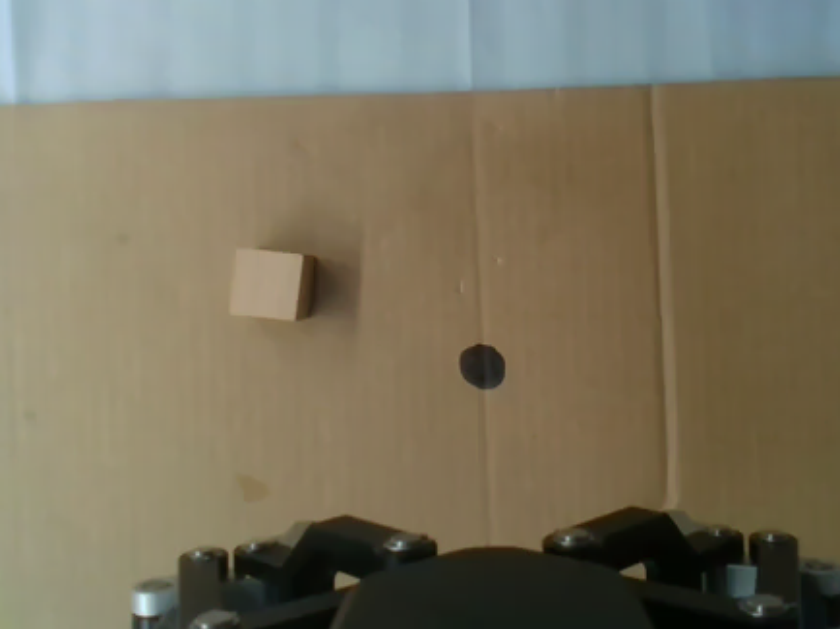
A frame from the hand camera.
**narrower than 3 inches, the block located at (273, 275)? (Y/N)**
Y

